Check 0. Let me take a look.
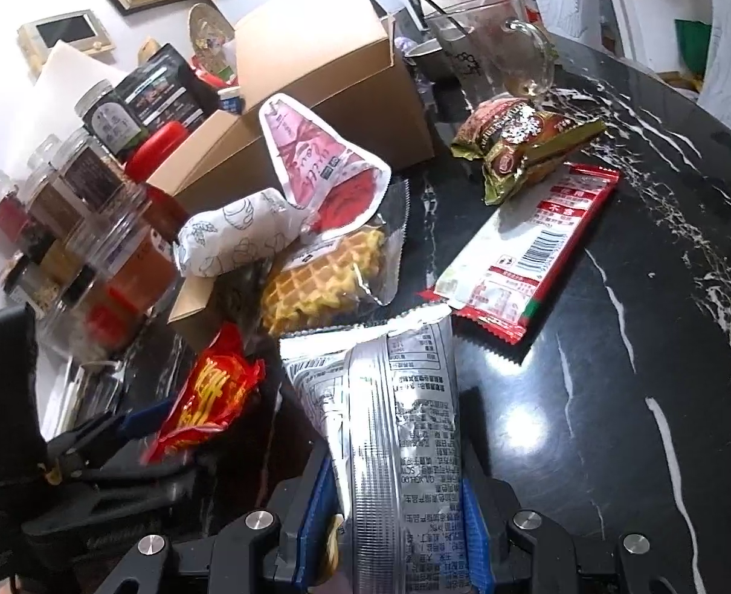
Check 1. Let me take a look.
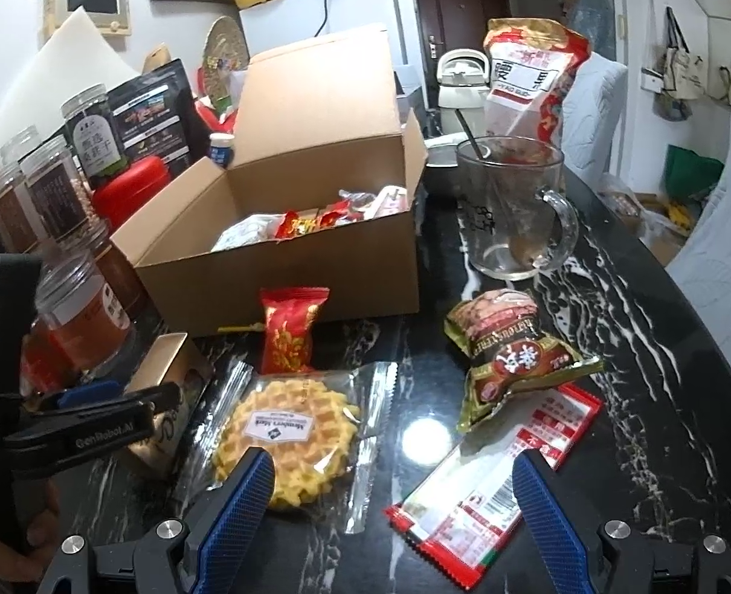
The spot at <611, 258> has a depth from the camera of 31 cm.
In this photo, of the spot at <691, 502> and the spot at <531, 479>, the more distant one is the spot at <691, 502>.
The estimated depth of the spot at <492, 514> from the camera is 15 cm.
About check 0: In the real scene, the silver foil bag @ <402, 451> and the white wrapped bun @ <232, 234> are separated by 17 cm, point to point.
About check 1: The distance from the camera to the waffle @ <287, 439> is 19 cm.
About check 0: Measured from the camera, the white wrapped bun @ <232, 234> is 21 cm away.
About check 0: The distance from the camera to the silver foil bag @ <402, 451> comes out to 9 cm.
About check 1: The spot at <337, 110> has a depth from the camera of 45 cm.
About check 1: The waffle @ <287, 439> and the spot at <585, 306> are 25 cm apart.
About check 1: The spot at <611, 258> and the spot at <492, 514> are 29 cm apart.
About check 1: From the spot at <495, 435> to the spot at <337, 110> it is 43 cm.
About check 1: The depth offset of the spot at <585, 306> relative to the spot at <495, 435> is 8 cm.
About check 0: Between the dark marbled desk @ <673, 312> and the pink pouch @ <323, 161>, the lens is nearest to the dark marbled desk.
